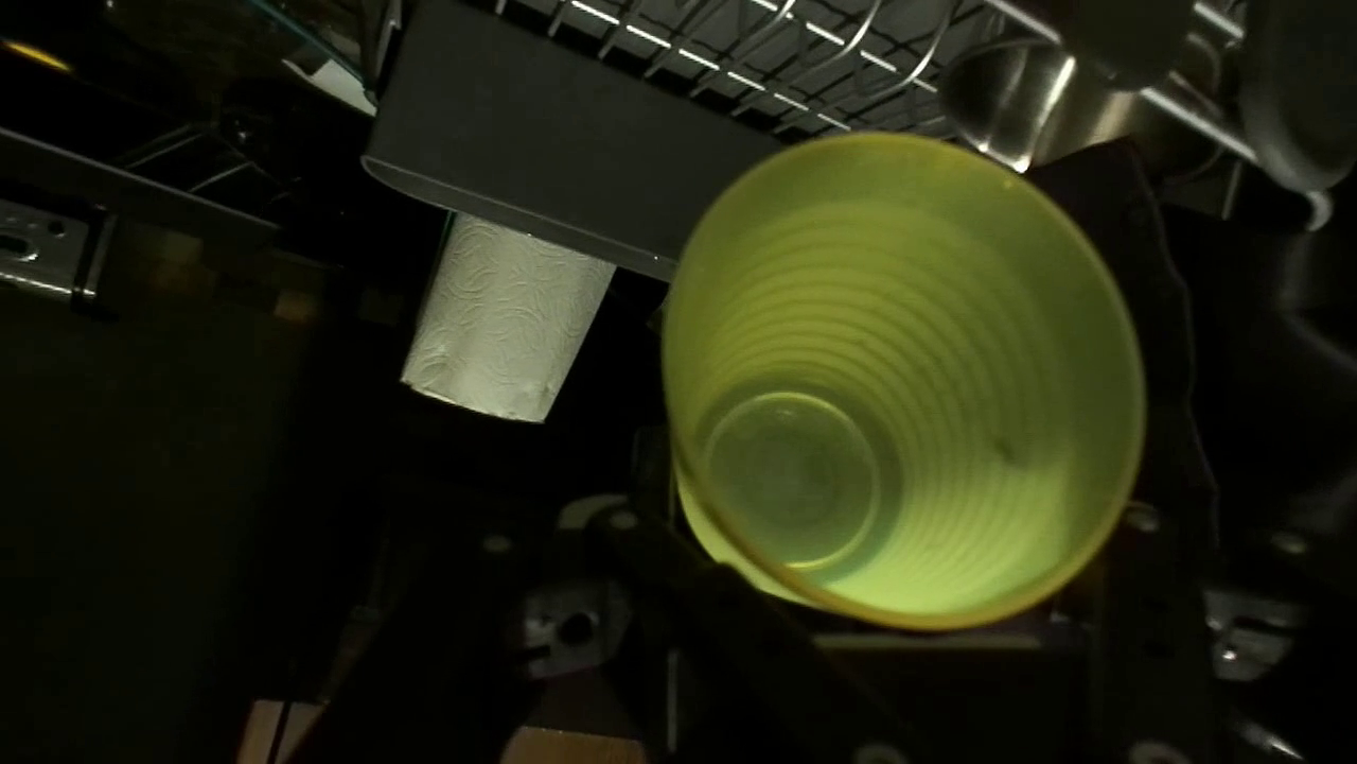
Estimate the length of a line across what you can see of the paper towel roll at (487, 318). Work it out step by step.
True span ≈ 13.0 cm
Endpoints: (426, 297), (577, 350)
Apparent span = √((577 − 426)² + (350 − 297)²) = 160 px
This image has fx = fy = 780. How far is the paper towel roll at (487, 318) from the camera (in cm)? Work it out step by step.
Distance from the camera = focal length × true span / apparent span = 780 × 13.0 / 160 = 63.4 cm
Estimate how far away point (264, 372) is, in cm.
138.7
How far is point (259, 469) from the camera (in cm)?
138.0
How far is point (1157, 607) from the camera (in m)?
0.093
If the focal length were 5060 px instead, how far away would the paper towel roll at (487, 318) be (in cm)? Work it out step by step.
Distance from the camera = focal length × true span / apparent span = 5060 × 13.0 / 160 = 411.1 cm
